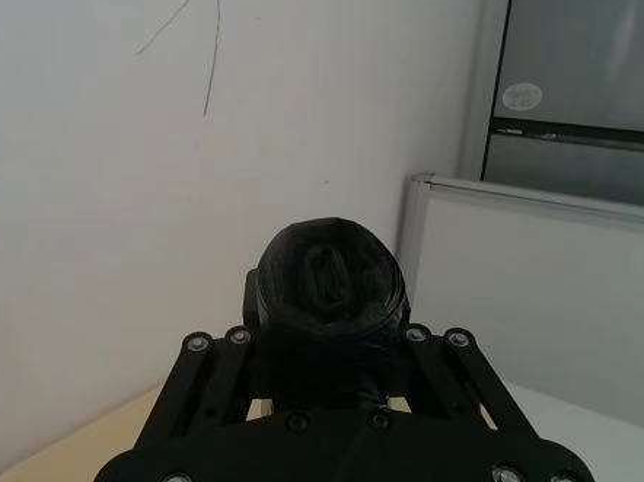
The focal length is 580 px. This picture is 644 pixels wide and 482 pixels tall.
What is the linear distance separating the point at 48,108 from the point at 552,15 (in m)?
0.92

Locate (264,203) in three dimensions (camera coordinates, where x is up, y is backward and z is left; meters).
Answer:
(0.038, -0.567, 0.057)

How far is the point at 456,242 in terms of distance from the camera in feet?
2.84

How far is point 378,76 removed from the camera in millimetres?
698

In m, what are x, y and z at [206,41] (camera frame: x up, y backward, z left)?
(0.152, -0.430, 0.088)

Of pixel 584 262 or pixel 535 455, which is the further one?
pixel 584 262

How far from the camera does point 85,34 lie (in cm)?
34.5

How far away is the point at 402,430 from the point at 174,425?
53 millimetres

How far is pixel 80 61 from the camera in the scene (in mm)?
348

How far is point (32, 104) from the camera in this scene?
1.088 feet

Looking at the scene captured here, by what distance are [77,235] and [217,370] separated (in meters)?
0.29

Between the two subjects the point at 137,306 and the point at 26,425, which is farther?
the point at 137,306

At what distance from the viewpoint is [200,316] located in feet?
1.79

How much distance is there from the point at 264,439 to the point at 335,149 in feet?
1.84

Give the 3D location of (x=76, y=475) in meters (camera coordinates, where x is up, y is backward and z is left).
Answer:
(-0.176, -0.425, 0.184)

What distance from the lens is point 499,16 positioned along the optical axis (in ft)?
3.34

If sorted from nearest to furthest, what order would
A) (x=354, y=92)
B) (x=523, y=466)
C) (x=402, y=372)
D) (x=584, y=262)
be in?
(x=523, y=466) → (x=402, y=372) → (x=354, y=92) → (x=584, y=262)

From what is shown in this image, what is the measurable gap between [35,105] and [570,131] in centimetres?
93.0

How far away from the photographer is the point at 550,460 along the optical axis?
0.359 feet

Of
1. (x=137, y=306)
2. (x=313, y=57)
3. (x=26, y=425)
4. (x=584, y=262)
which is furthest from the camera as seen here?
(x=584, y=262)

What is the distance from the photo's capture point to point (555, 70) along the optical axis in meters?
1.01

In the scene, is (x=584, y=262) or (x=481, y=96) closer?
(x=584, y=262)

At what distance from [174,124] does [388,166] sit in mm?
425
